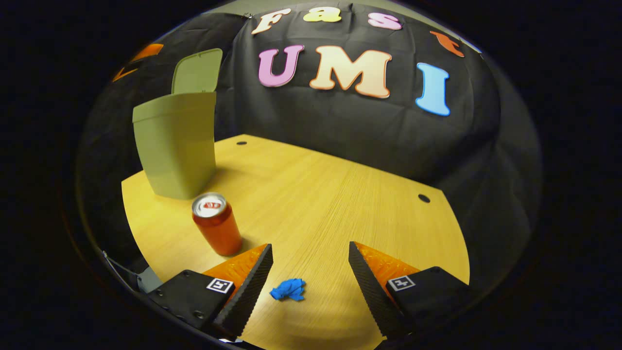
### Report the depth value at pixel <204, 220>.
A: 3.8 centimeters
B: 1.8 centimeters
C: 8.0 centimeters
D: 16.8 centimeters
D

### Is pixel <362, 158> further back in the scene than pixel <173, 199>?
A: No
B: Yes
B

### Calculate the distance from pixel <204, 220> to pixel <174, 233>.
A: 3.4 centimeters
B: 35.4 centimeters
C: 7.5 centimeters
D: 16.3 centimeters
D

